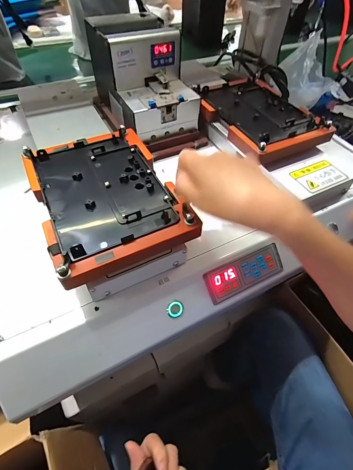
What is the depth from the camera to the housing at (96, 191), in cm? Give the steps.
Opposite edges: (58, 241), (176, 202)
Real size across the view: about 15.5 cm
Apparent size = sqrt((176 - 58)^2 + (241 - 202)^2) = 124 px
Focal length: about 270 px
Distance from the camera = focal length * real size / apparent size = 270 * 15.5 / 124 = 33.8 cm
